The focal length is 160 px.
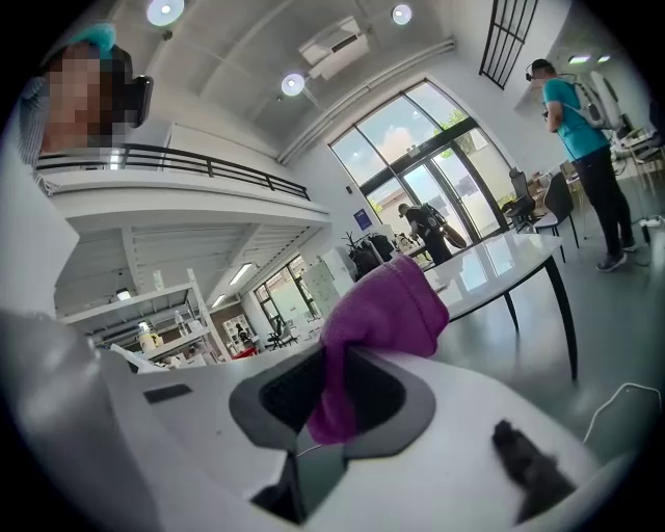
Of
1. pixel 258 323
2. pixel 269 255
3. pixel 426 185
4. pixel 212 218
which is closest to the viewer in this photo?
pixel 212 218

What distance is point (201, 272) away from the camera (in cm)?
290.3

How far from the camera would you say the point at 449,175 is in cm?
279.3

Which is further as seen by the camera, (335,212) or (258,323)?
(258,323)

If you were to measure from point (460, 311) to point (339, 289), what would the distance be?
324.6 centimetres

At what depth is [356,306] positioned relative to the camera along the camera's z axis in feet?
0.335

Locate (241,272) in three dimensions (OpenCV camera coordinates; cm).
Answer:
(-228.1, 18.3, 341.8)

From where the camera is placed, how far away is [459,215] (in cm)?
285.5

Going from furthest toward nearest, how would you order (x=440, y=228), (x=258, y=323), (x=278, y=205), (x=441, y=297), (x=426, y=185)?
(x=258, y=323), (x=426, y=185), (x=278, y=205), (x=440, y=228), (x=441, y=297)

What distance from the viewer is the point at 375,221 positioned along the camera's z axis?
351.0 centimetres

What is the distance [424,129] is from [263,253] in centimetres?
524.9

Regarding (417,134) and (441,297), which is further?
(417,134)

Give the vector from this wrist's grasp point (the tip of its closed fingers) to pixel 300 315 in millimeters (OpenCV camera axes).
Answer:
(-1196, 1636, 4942)

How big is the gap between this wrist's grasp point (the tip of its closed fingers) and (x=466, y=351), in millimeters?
355

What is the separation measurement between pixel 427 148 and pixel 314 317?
5.639 m

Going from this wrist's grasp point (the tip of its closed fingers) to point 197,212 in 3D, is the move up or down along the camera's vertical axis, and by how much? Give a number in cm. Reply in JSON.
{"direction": "up", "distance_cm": 63.5}

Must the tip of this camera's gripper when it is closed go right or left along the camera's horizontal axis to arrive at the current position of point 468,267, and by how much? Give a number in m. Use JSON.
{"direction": "right", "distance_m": 0.662}

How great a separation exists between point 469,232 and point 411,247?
146.8 cm

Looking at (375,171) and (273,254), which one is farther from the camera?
(273,254)

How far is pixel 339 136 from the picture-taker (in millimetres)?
3696

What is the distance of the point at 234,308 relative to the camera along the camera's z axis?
5.221 metres

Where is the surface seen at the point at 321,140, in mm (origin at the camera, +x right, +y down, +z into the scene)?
(-418, -3460, 3668)

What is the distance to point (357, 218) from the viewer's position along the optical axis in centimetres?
366.8

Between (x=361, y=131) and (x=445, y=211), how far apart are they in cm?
305.4

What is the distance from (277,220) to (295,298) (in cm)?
321.1

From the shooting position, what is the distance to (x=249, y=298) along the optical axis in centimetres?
565.8

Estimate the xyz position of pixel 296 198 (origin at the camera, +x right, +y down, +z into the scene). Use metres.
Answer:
(-0.825, -1.368, 3.035)
